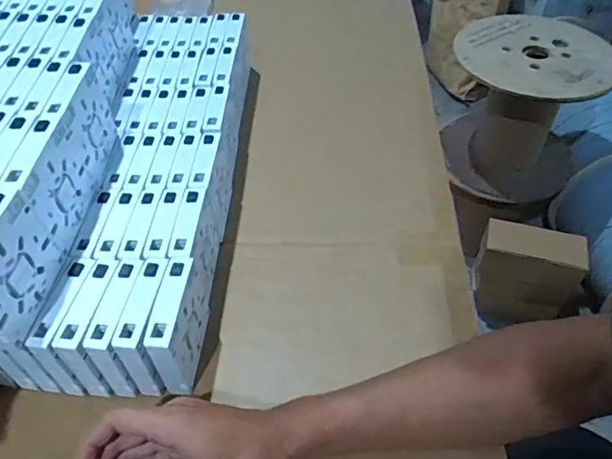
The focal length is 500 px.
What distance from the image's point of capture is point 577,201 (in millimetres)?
1199

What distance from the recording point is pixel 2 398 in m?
0.448

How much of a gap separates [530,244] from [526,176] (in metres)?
0.233

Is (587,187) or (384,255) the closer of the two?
(384,255)

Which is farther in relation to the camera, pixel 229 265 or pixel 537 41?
pixel 537 41

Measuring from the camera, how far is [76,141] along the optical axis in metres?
0.456

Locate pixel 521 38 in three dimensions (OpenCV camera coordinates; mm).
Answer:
(479, -424, 1120)

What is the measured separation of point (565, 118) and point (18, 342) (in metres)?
1.357

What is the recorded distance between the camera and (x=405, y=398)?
36.8cm

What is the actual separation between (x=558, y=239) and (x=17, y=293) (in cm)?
107.9

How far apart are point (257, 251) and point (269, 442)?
9.07 inches

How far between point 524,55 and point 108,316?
102.6cm

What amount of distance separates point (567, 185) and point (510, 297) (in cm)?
30.6

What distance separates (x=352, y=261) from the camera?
528mm

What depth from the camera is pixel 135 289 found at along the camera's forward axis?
0.415 m

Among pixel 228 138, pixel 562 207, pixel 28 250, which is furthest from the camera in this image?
pixel 562 207

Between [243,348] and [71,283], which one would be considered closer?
[71,283]

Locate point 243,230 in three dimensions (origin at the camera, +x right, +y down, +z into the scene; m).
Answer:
(-0.071, 0.001, 0.571)

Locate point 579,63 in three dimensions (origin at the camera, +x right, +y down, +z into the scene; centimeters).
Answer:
(57.3, -34.8, 105.3)

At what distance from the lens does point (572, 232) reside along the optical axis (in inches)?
45.31

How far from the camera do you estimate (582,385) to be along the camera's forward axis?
0.378 m

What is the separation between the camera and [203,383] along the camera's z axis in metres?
0.449

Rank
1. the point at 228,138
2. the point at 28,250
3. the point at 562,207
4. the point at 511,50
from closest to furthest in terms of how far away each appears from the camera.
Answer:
the point at 28,250 → the point at 228,138 → the point at 511,50 → the point at 562,207
